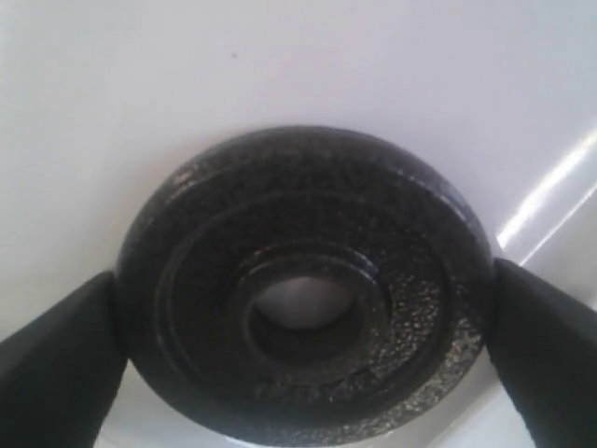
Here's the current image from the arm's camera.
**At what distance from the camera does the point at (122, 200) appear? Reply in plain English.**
Approximately 0.118 meters.

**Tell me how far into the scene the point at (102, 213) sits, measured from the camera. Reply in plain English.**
It's roughly 0.120 meters from the lens.

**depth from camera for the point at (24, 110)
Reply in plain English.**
0.110 meters.

